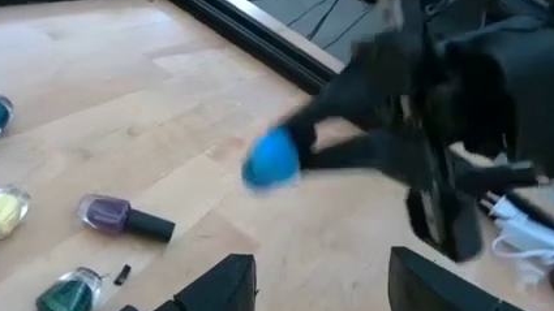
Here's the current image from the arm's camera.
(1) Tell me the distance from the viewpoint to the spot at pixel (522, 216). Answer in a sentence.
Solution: The depth of the spot at pixel (522, 216) is 48.6 cm.
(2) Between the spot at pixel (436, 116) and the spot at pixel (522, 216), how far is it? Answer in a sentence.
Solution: The estimated distance from the spot at pixel (436, 116) to the spot at pixel (522, 216) is 35.9 cm.
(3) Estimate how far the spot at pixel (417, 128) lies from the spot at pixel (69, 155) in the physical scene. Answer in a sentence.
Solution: Taking depth into account, the spot at pixel (69, 155) and the spot at pixel (417, 128) are 24.7 cm apart.
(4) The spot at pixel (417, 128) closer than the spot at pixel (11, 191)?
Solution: Yes
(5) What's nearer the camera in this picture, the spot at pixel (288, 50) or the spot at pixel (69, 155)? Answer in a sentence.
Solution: In the comparison between the spot at pixel (288, 50) and the spot at pixel (69, 155), the closer to the camera is the spot at pixel (69, 155).
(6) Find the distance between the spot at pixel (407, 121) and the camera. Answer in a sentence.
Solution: Measured from the camera, the spot at pixel (407, 121) is 21.9 cm away.
